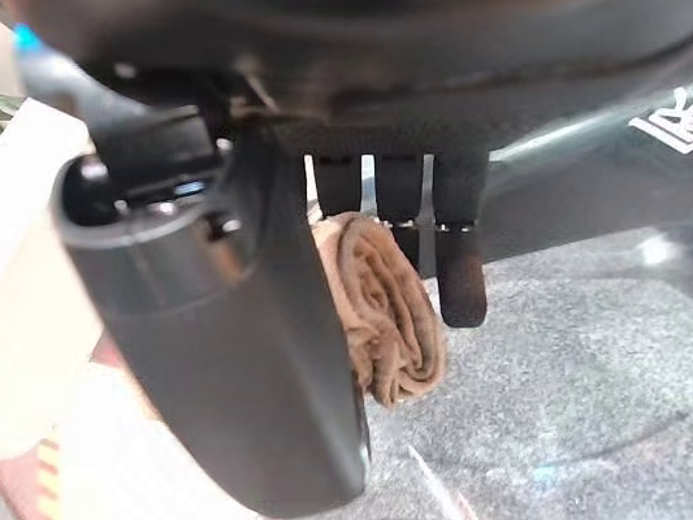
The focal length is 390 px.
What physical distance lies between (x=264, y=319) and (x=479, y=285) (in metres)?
0.085

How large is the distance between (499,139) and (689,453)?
444mm

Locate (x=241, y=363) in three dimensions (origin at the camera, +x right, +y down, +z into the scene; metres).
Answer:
(-0.018, 0.018, 0.069)

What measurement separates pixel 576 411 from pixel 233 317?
17.92 inches

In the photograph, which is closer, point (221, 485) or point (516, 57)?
point (516, 57)

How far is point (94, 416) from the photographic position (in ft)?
0.846

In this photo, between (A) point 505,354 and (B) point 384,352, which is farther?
(A) point 505,354

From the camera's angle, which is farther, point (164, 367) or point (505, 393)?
point (505, 393)

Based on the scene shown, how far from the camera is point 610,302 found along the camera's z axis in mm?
433

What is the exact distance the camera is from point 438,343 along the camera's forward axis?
125 mm

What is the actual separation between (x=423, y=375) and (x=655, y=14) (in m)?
0.104

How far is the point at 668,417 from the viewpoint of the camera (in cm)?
36.5

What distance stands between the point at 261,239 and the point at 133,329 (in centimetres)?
2.4

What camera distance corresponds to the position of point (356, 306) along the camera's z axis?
0.353 ft

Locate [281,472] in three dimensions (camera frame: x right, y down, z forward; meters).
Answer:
(-0.014, 0.046, 0.085)

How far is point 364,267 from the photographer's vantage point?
11.6 centimetres

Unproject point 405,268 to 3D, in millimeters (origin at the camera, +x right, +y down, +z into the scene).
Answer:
(18, 3, 123)

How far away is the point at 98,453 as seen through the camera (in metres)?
0.246

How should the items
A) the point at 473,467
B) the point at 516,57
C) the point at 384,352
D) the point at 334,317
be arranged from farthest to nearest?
the point at 473,467 → the point at 384,352 → the point at 334,317 → the point at 516,57

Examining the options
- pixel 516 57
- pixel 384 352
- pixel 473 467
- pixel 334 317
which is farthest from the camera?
pixel 473 467

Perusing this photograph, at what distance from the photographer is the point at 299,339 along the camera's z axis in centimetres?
7.1

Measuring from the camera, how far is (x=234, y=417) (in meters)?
0.075
